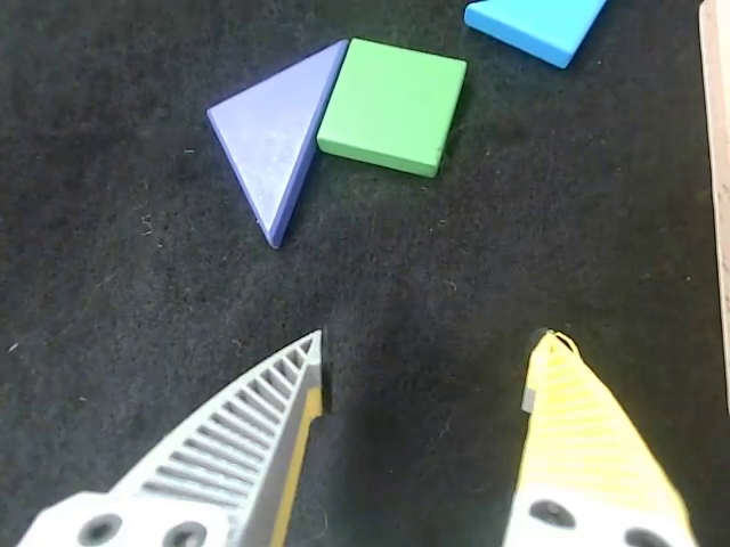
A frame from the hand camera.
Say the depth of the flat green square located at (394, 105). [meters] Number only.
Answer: 0.154
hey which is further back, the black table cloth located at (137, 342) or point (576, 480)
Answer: black table cloth located at (137, 342)
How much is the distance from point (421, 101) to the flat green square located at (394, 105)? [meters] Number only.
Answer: 0.008
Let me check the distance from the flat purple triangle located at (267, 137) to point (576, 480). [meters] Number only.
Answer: 0.122
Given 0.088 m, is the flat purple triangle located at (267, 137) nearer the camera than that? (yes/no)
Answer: no
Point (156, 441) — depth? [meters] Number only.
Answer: 0.151
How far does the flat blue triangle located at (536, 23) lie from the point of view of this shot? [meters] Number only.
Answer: 0.157
